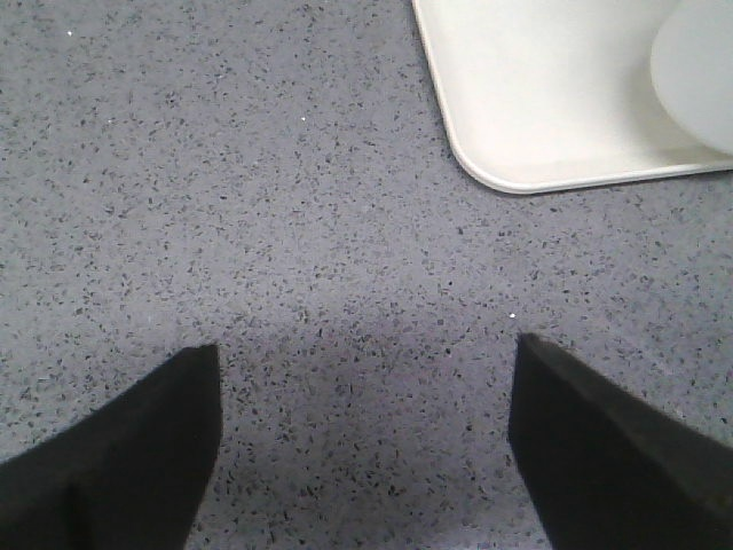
What is the depth separation between the spot at pixel <205, 472> and the spot at pixel <386, 284>, the farther of the two (inches)? Roughly is fine.
Answer: 6 inches
What is the depth separation between the spot at pixel <213, 447> and the spot at pixel <714, 134>, the farther of the two (inches)? Roughly is fine.
Answer: 6 inches
how far away is the spot at pixel <205, 472> from the spot at pixel <615, 454>
[inches] Roughly is fine.
Answer: 3 inches
Please identify which of the spot at pixel <615, 454> and the spot at pixel <188, 135> is nearest the camera.
Answer: The spot at pixel <615, 454>
Give me the range from the camera to the spot at pixel <36, 215>. [inches] Roughly is fine.
Answer: 10 inches
How far do you reckon the spot at pixel <714, 134> is from the spot at pixel <213, 447> (inches)? Roughly is fine.
Answer: 11 inches
